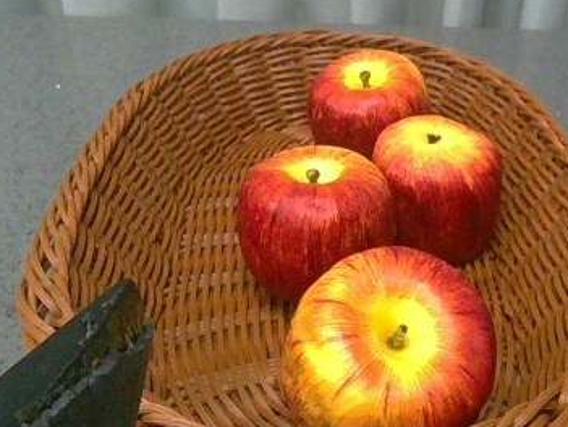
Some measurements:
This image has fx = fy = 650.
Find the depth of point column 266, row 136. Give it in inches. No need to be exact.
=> 17 inches
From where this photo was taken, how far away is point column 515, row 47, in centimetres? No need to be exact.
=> 61 centimetres
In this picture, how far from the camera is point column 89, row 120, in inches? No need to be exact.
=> 19 inches
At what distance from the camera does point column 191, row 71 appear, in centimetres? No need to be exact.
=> 41 centimetres
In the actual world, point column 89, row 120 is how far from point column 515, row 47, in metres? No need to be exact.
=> 0.40 metres
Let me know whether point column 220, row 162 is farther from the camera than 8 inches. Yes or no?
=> Yes
